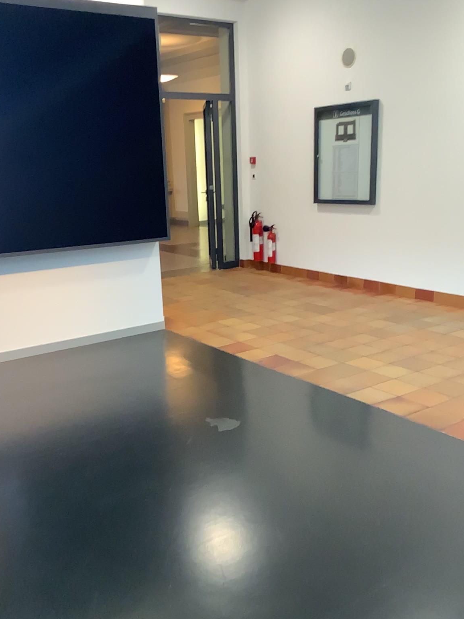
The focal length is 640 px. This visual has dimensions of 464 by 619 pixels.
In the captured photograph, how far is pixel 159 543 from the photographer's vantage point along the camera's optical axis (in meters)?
2.60

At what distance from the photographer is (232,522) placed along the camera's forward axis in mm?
2746

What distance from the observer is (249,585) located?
2.32 meters

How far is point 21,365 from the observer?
4888 millimetres

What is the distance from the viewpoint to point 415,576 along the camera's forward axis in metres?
2.36

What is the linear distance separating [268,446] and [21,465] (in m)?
1.31

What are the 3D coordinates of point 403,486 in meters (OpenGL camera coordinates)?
(0.81, -0.84, -3.00)

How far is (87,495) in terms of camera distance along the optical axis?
3.00 m

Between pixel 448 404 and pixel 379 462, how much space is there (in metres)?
0.96

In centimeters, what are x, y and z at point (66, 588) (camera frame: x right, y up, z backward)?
(-61, -103, -233)

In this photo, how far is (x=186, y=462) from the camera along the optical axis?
3314 millimetres

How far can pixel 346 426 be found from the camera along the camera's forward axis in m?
3.71

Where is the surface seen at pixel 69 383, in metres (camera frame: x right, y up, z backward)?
(-1.14, -0.52, -4.47)

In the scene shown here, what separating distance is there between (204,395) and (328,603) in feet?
6.96

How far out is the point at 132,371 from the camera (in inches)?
184
